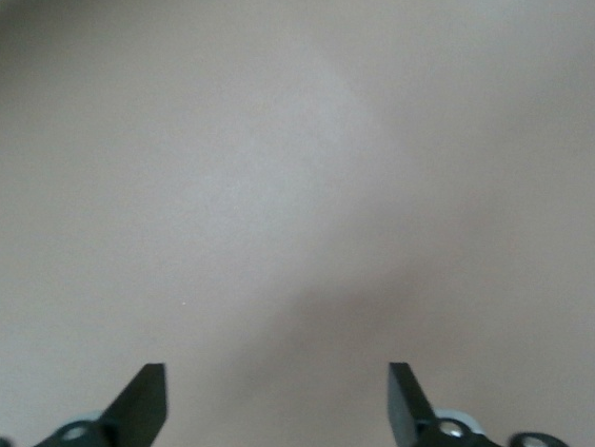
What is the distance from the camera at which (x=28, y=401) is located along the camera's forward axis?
0.401m

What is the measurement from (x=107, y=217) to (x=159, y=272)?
0.244 ft

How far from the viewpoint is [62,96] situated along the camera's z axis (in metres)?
0.404

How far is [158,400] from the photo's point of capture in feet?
0.482

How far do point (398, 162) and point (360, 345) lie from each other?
18.4cm

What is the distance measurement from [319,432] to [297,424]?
0.92 inches

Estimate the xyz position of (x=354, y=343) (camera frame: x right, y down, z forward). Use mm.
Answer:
(56, 117, 401)

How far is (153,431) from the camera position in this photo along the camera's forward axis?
0.140 m

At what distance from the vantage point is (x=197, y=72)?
405 millimetres

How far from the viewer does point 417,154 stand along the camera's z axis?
15.90 inches

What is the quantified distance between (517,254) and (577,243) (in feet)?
0.205

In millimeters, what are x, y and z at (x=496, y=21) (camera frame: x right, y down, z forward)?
(202, -205, 405)

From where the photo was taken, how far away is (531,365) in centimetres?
40.1

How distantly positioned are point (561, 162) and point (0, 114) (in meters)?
0.563

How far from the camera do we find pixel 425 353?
401mm

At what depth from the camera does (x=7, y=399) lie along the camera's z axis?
40.1 cm

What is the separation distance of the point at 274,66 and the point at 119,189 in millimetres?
195

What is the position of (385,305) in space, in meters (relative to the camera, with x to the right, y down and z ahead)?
(0.087, 0.080, 0.402)
